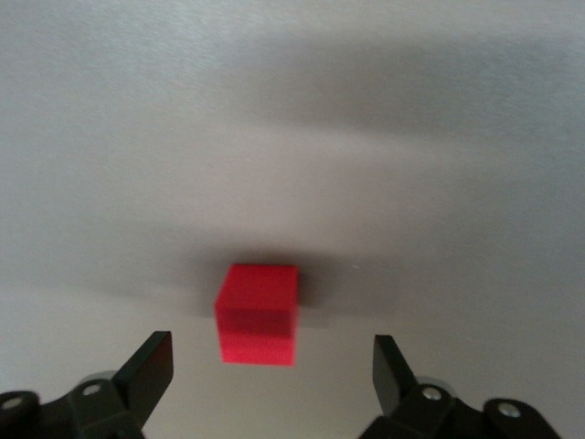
To line the gripper up with the red cube, it should move 0.3 inches left and 1.1 inches up.
The depth of the red cube is 6.0 inches.
